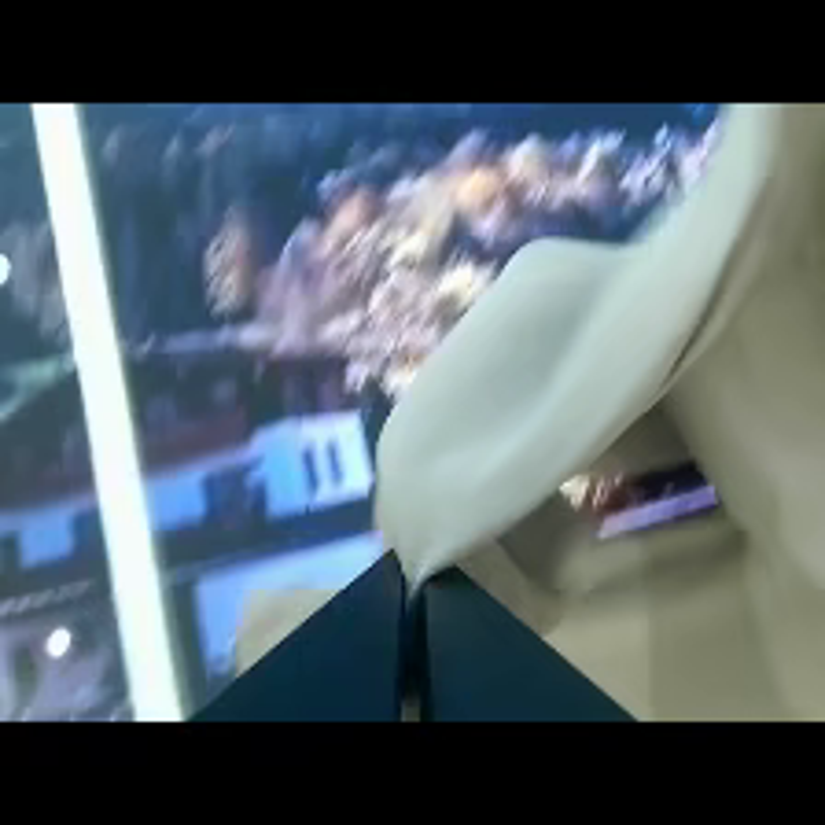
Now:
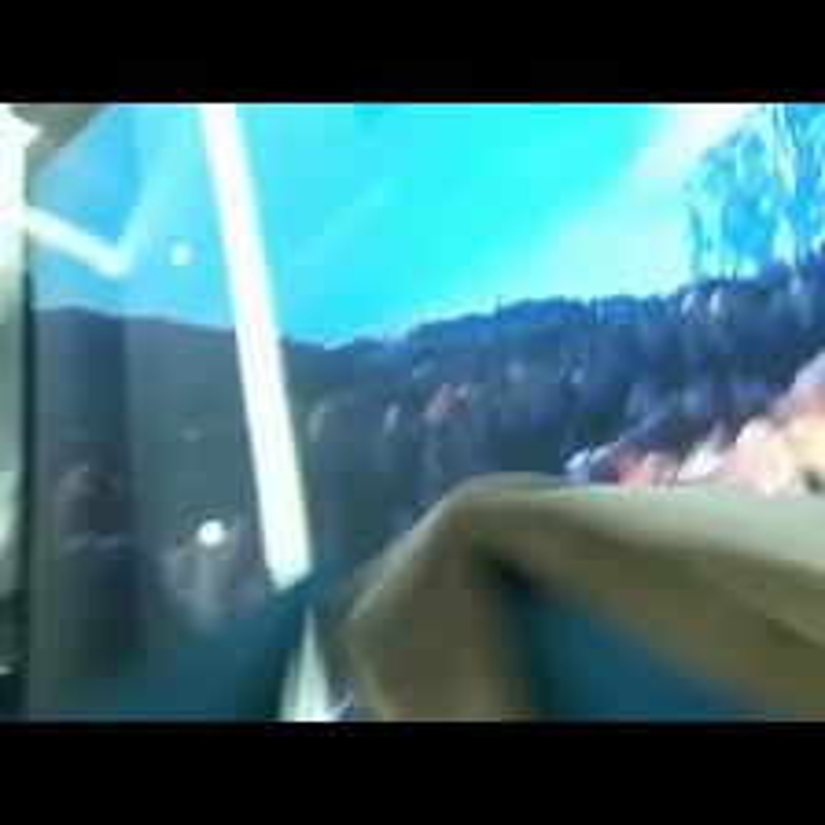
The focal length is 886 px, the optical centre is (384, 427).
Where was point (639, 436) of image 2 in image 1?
[348, 166]
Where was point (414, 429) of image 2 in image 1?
[198, 151]
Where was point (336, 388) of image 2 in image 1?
[139, 114]
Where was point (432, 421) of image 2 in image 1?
[212, 146]
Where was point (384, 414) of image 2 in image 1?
[176, 138]
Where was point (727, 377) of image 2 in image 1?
[405, 130]
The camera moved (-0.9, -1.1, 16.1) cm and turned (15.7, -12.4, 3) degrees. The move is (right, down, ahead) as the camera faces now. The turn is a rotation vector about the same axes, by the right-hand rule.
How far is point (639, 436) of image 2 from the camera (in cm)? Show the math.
In image 1: (348, 166)
Lens distortion: small
With the camera's turn undone = (348, 166) rotated by (-15.7, 12.4, -3) degrees = (533, 412)
Disparity in x = 533 - 639 = -106 px
Pixels from centre = 533 - 384 = 149 px
Depth = (focal length * move right - pixels from centre * move ahead) / disparity = (886 * (-0.9) - 149 * 16.1) / (-106) = (-797.4 - 2398.9) / (-106) = -3196.3 / (-106) = 30.2 cm
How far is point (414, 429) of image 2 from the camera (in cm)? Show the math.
In image 1: (198, 151)
Lens distortion: small
With the camera's turn undone = (198, 151) rotated by (-15.7, 12.4, -3) degrees = (390, 411)
Disparity in x = 390 - 414 = -24 px
Pixels from centre = 390 - 384 = 6 px
Depth = (focal length * move right - pixels from centre * move ahead) / disparity = (886 * (-0.9) - 6 * 16.1) / (-24) = (-797.4 - 96.6) / (-24) = -894 / (-24) = 37.2 cm
